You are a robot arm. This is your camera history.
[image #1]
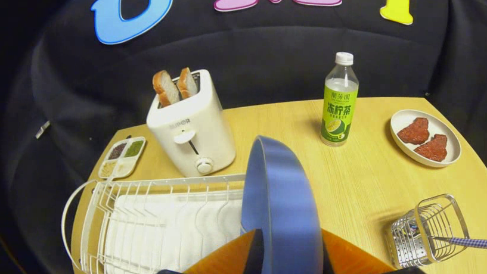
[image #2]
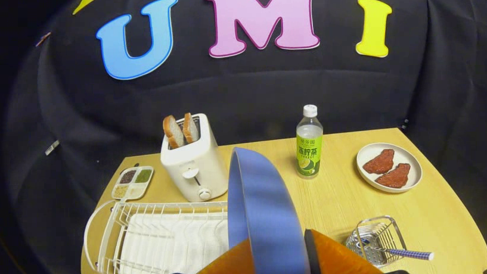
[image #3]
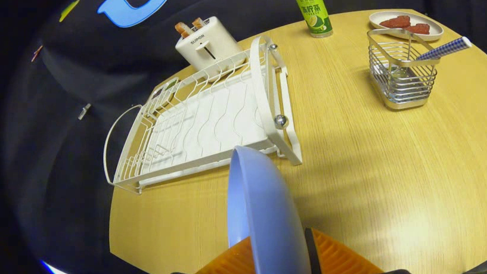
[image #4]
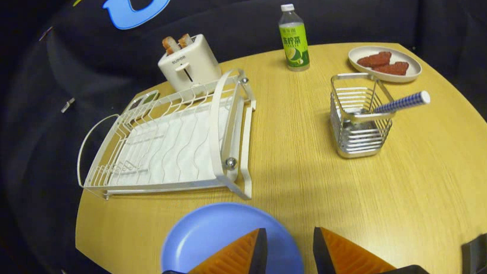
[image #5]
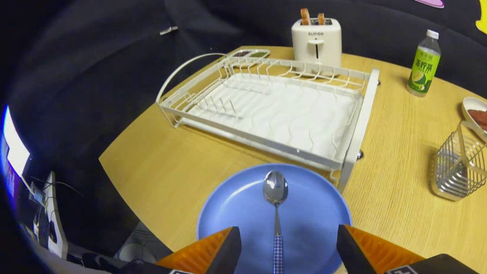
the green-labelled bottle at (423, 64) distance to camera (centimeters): 26.9
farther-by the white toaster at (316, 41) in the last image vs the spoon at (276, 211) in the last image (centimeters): 13.9
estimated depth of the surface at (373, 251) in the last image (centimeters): 7.3
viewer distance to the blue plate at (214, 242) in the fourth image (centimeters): 22.6
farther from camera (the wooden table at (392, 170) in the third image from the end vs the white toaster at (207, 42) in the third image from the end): white toaster
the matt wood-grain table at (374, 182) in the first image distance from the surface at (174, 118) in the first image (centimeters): 36.1
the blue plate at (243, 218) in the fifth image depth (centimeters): 23.9
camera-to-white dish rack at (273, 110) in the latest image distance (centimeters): 39.4
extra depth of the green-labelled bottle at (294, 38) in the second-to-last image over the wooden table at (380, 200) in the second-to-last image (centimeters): 19.8
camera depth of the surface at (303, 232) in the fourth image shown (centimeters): 20.9
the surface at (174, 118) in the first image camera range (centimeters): 28.8
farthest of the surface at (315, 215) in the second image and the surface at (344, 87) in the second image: surface at (344, 87) in the second image
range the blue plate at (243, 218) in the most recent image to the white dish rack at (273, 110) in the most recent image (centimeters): 24.9
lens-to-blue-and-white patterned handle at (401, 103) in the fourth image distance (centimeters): 15.4
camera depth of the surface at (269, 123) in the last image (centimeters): 36.9
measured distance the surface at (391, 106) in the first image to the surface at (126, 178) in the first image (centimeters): 74.5
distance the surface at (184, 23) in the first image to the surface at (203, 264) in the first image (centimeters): 57.4
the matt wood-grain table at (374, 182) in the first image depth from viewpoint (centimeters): 28.3
